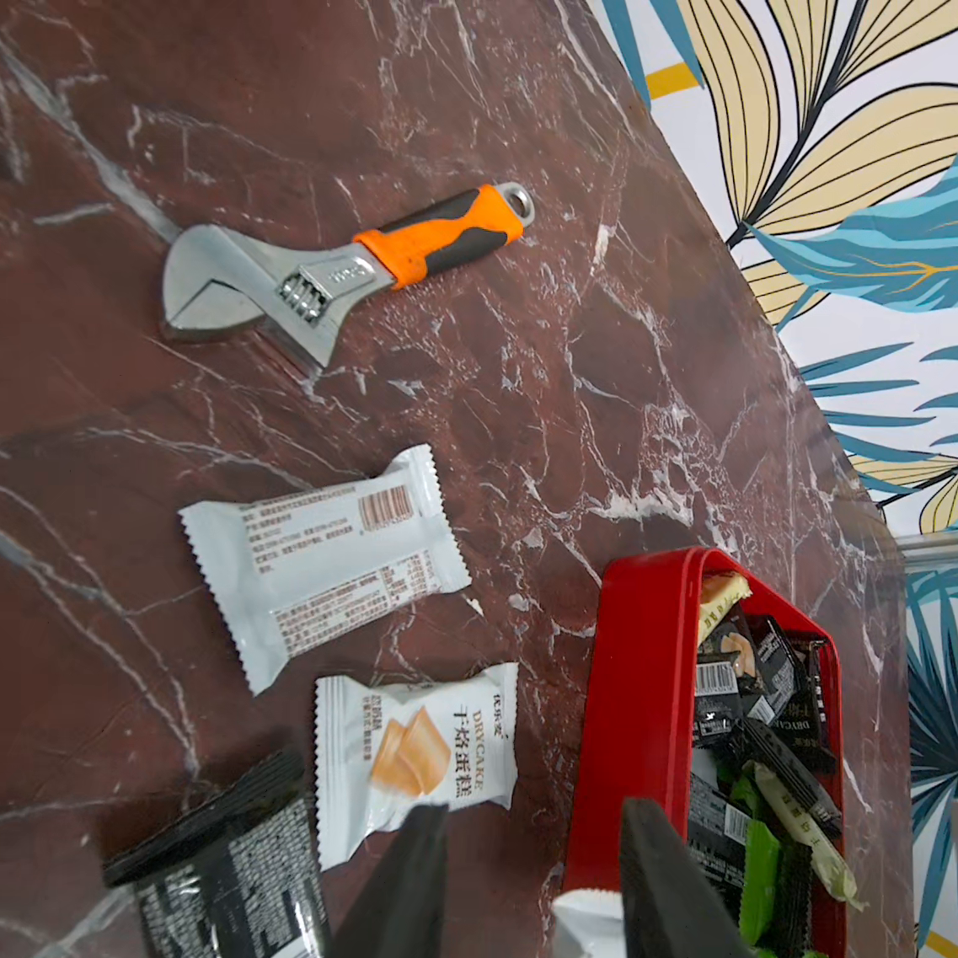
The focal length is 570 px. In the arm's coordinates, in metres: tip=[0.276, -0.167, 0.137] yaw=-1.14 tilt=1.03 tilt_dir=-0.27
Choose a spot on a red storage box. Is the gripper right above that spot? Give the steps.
Red storage box: pixel (643, 671)
Spot straight below the gripper: (238, 744)
Offset right in the picture ≈ 0.165 m
Offset up in the picture ≈ 0.018 m
Picture right, in the arm's axes = (cos(yaw), sin(yaw)) = (cos(-1.14), sin(-1.14)) = (0.418, -0.909)
Picture up, in the arm's axes = (-sin(yaw), cos(yaw)) = (0.909, 0.418)
Move = offset right × picture right + offset up × picture up = 0.165 × (0.418, -0.909) + 0.018 × (0.909, 0.418) = (0.085, -0.142) m
New position = tip + move = (0.276, -0.167) + (0.085, -0.142) = (0.361, -0.309) m
Distance to move = √(0.085² + (-0.142)²) = 0.165 m
Lined up (within 0.02 m)? 0.165 ≥ 0.02, so no
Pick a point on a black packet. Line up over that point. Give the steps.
Black packet: pixel (222, 875)
Spot straight below the gripper: (238, 744)
Offset right in the picture ≈ -0.006 m
Offset up in the picture ≈ -0.030 m
Picture right, in the arm's axes = (cos(yaw), sin(yaw)) = (cos(-1.14), sin(-1.14)) = (0.418, -0.909)
Picture up, in the arm's axes = (-sin(yaw), cos(yaw)) = (0.909, 0.418)
Move = offset right × picture right + offset up × picture up = -0.006 × (0.418, -0.909) + (-0.030) × (0.909, 0.418) = (-0.030, -0.007) m
New position = tip + move = (0.276, -0.167) + (-0.030, -0.007) = (0.246, -0.174) m
Distance to move = √((-0.030)² + (-0.007)²) = 0.031 m
Lined up before the move (within 0.02 m)? 0.031 ≥ 0.02, so no
